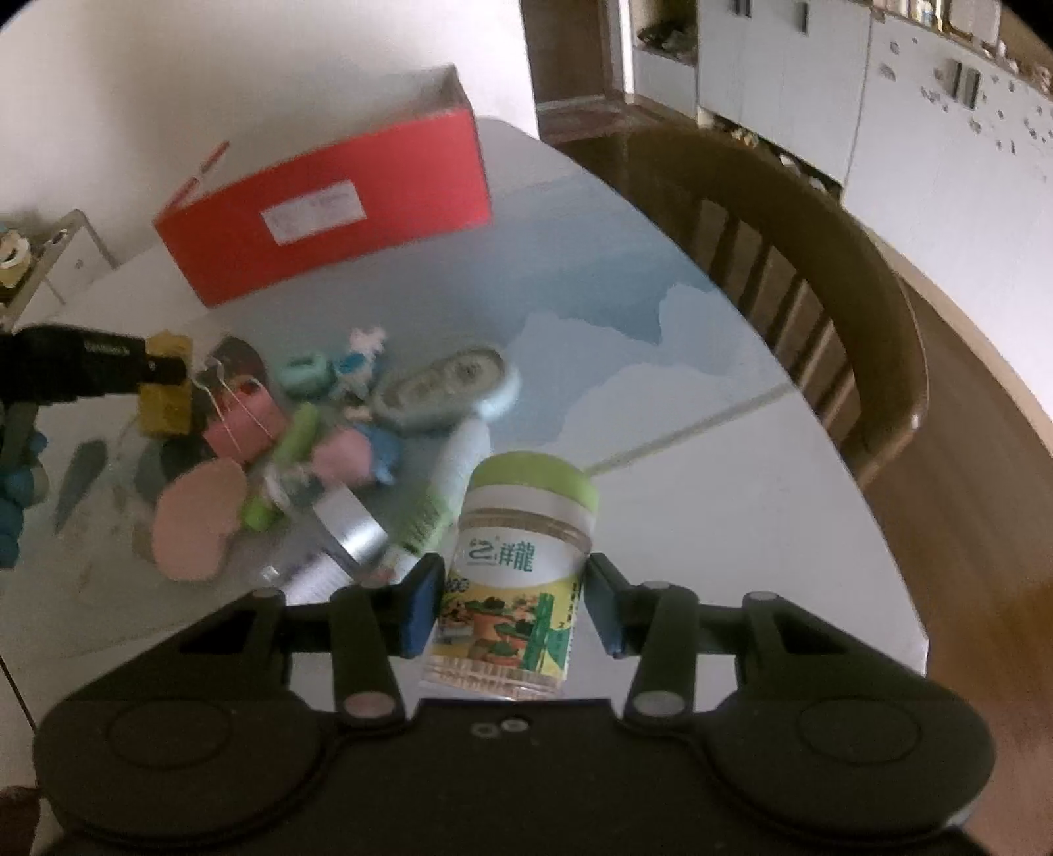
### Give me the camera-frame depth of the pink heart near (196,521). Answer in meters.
Approximately 0.229 m.

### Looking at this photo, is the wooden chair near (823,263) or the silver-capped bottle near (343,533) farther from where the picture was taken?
Probably the wooden chair.

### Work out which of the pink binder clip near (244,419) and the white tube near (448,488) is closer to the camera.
It looks like the white tube is nearer.

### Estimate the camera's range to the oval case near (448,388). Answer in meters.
It's roughly 0.262 m from the lens.

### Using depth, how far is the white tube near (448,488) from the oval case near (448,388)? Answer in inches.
About 2.5 in.

